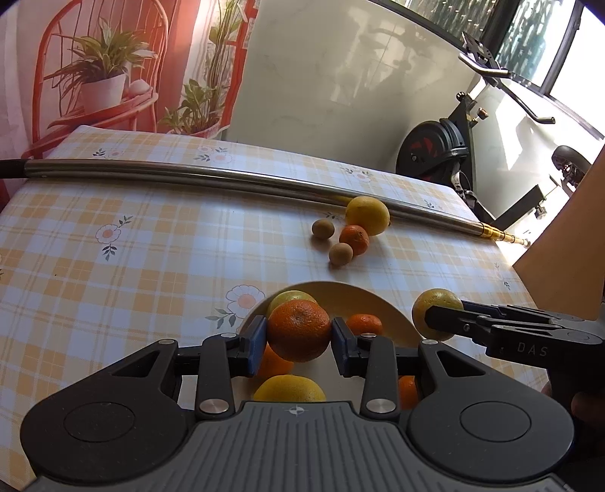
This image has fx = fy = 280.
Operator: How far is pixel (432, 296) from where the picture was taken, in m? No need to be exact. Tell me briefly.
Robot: Seen from the camera, pixel (432, 296) lies at a depth of 0.21 m.
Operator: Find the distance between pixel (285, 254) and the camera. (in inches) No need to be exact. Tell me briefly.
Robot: Looking through the camera, pixel (285, 254) is about 13 in away.
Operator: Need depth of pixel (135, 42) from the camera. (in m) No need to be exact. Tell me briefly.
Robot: Looking through the camera, pixel (135, 42) is about 0.47 m away.
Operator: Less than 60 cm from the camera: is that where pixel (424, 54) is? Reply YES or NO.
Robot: NO.
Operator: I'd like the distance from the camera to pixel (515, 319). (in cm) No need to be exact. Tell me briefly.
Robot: The distance between the lens and pixel (515, 319) is 19 cm.
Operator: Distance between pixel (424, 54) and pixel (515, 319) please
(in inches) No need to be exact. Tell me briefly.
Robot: Measured in 3D, the distance from pixel (424, 54) to pixel (515, 319) is 62 in.
